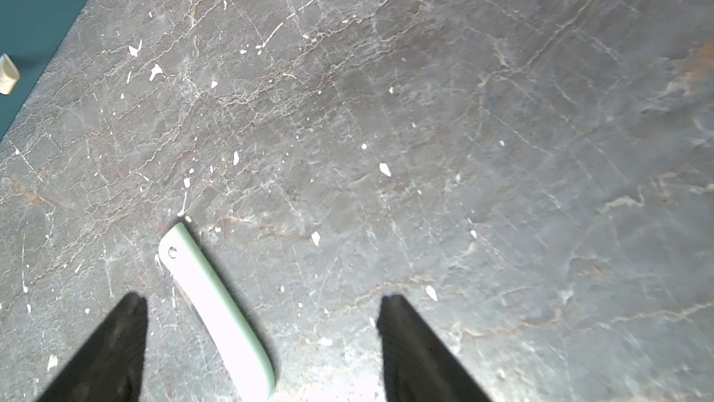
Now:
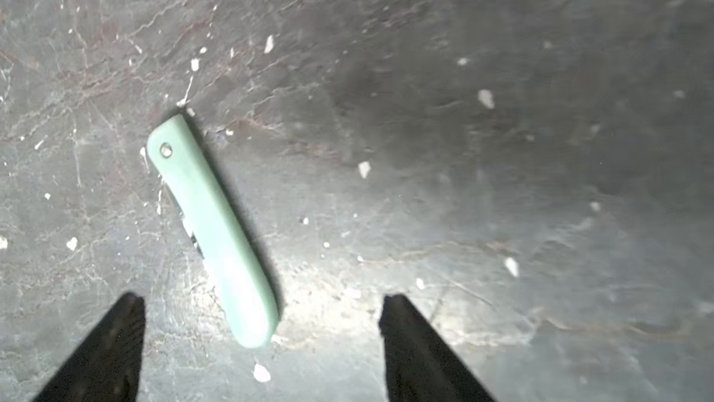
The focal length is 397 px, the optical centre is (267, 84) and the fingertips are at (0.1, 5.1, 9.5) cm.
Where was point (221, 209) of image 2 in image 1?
[219, 292]
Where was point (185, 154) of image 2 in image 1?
[188, 253]
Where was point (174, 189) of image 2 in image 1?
[183, 283]
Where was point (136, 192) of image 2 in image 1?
[155, 292]
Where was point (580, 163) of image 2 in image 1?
[456, 204]
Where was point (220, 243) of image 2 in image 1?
[222, 320]
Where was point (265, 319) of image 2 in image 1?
[265, 379]
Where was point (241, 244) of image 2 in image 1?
[238, 318]
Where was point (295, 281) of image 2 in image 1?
[282, 342]
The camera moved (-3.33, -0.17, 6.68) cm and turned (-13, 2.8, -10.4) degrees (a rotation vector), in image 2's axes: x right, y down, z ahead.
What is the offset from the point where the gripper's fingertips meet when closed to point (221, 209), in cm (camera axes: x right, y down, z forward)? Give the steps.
Same point in image 1: (219, 292)
Lens distortion: small
Without the rotation = (219, 292) rotated by (13, -2.8, 10.4) degrees = (178, 177)
Shift in x = 178 - 221 = -43 px
Pixels from centre = 178 - 267 = -89 px
Depth = (focal length * move right - pixels from centre * move ahead) / shift = (397 * (-3.33) - (-89) * 6.68) / (-43) = (-1322.01 - (-594.52)) / (-43) = -727.49 / (-43) = 16.9 cm
Right of the camera: about -2.0 cm
Down from the camera: about 4.9 cm
From the fingertips = (right, down, depth) - fingertips = (-2.0, 4.9, 16.9) - (0.1, 5.1, 9.5) = (-2.1, -0.2, 7.4) cm
Would closing now pinch that exact spot? no
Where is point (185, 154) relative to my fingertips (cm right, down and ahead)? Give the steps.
Same point in image 1: (188, 253)
Lens distortion: small, but non-square pixels can throw off triangulation
Estimated depth: about 17.5 cm
Right of the camera: about -3.6 cm
Down from the camera: about 2.9 cm
From the fingertips = (right, down, depth) - fingertips = (-3.6, 2.9, 17.5) - (0.1, 5.1, 9.5) = (-3.7, -2.2, 8.0) cm
Would closing now pinch that exact spot? no
